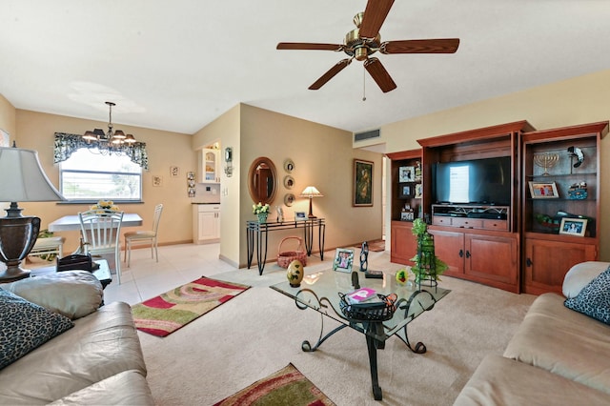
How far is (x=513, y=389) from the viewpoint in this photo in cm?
99

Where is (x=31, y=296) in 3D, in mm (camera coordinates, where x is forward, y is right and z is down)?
(1301, -1342, 461)

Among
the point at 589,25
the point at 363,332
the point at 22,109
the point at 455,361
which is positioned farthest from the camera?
the point at 22,109

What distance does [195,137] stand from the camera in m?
6.06

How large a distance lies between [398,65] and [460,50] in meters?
0.57

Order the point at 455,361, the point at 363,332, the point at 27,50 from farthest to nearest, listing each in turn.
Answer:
1. the point at 27,50
2. the point at 455,361
3. the point at 363,332

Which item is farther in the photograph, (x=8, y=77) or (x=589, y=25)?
(x=8, y=77)

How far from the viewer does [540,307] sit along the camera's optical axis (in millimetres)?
1646

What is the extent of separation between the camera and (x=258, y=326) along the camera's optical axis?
233cm

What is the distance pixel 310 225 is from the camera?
4953mm

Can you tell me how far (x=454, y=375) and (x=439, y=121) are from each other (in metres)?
3.80

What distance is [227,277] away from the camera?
3.67 meters

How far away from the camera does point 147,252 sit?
17.3ft

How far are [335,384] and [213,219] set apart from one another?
5263 millimetres

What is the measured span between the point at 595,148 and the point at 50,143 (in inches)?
310

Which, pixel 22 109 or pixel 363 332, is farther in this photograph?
pixel 22 109

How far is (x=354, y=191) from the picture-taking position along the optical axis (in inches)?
231

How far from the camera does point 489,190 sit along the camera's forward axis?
11.4 feet

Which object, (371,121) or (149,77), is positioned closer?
(149,77)

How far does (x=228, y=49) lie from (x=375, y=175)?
15.5 feet

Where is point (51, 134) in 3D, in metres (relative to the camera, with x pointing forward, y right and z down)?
(4.63, -4.43, -1.19)

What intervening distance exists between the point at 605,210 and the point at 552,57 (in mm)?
1777

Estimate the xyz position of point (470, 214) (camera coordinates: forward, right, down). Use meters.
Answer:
(3.53, 2.20, 0.16)
